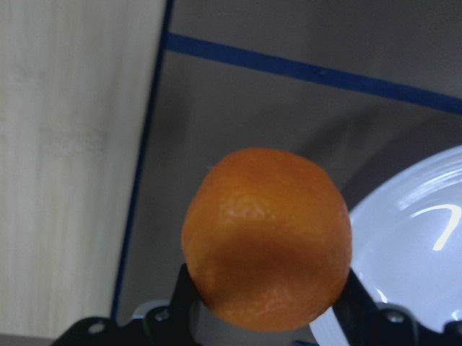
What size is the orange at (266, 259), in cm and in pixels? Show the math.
Actual size ≈ 7.4 cm
Edge pixels: (266, 148), (266, 331)
Apparent size = 331 - 148 = 183 px
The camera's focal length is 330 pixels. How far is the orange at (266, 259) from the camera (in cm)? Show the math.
Depth = focal length · actual size / apparent size = 330 · 7.4 / 183 = 13.3 cm
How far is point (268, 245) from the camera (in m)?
0.125
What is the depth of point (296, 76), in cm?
20.2
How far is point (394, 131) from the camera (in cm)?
22.1
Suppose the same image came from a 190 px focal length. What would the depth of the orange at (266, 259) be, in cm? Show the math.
Depth = focal length · actual size / apparent size = 190 · 7.4 / 183 = 7.7 cm
